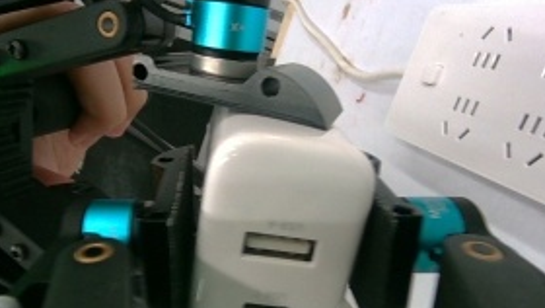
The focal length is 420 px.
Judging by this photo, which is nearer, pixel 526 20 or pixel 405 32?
pixel 526 20

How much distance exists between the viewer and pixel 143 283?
0.288 ft

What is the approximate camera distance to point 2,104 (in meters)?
0.090

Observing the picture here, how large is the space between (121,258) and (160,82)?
0.035 m

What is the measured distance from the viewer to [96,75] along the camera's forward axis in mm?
142

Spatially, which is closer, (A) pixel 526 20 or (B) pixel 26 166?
(B) pixel 26 166

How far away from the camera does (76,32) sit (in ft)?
0.237

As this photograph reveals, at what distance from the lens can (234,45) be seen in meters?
0.068

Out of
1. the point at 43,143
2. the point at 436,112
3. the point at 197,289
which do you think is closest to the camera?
the point at 197,289

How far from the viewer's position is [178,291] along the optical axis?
86 mm

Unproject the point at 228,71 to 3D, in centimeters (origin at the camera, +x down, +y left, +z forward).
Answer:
(-1.3, 0.7, 6.8)

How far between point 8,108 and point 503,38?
0.232 metres

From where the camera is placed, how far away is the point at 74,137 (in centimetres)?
15.8

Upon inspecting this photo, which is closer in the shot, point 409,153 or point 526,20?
point 526,20

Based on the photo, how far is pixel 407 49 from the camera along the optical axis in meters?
0.343

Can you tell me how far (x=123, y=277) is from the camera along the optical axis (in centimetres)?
7.3

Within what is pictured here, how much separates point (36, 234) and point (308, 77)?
6.8 cm

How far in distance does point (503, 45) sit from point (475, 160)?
60 millimetres

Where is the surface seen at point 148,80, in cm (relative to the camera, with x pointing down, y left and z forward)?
(-1.2, 2.1, 6.8)

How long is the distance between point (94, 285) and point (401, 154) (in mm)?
281

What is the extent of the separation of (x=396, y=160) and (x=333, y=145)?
0.920ft

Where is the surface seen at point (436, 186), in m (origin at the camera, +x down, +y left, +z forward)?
(0.021, -0.104, 0.286)

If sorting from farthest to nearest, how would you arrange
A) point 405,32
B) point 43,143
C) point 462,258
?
point 405,32, point 43,143, point 462,258
